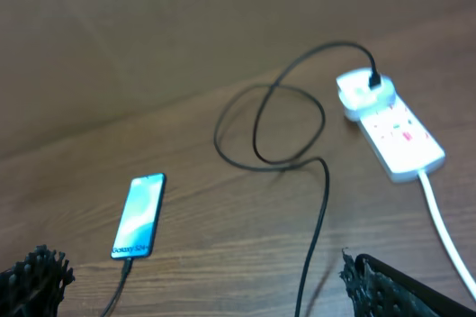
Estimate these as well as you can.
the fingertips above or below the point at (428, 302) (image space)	above
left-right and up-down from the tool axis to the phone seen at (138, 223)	124 mm left; 228 mm down
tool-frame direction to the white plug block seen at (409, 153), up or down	down
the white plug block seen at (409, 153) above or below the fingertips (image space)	above
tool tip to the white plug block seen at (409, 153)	366 mm
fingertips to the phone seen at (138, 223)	420 mm
